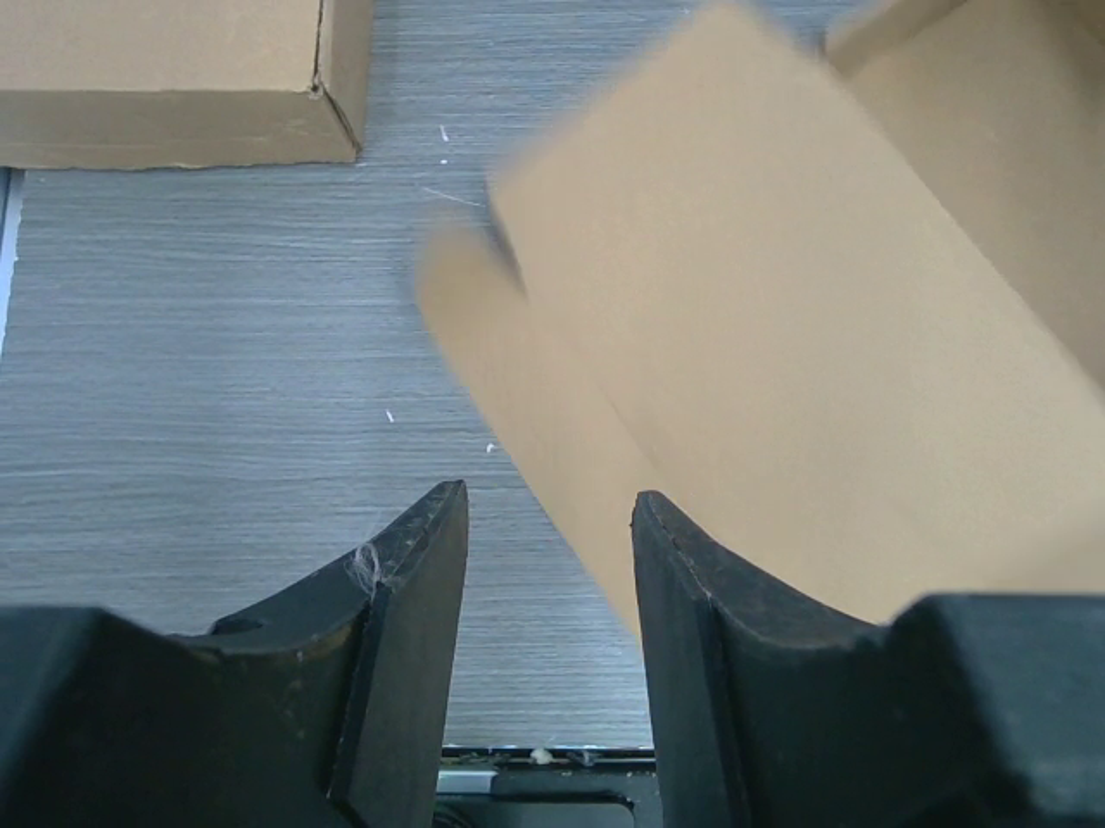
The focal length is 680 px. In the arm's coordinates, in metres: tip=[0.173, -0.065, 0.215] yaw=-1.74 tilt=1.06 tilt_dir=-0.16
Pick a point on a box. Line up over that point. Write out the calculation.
Box: at (128, 85)
Going straight down, the gripper lands at: (549, 521)
Offset right in the picture ≈ -0.206 m
Offset up in the picture ≈ 0.204 m
Picture right, in the arm's axes = (cos(yaw), sin(yaw)) = (cos(-1.74), sin(-1.74)) = (-0.168, -0.986)
Picture up, in the arm's axes = (-sin(yaw), cos(yaw)) = (0.986, -0.168)
Move = offset right × picture right + offset up × picture up = -0.206 × (-0.168, -0.986) + 0.204 × (0.986, -0.168) = (0.236, 0.169) m
Target = tip + move = (0.173, -0.065) + (0.236, 0.169) = (0.409, 0.104) m
Length of the move = √(0.236² + 0.169²) = 0.290 m
Lined up to begin with (within 0.02 m)? 0.290 ≥ 0.02, so no
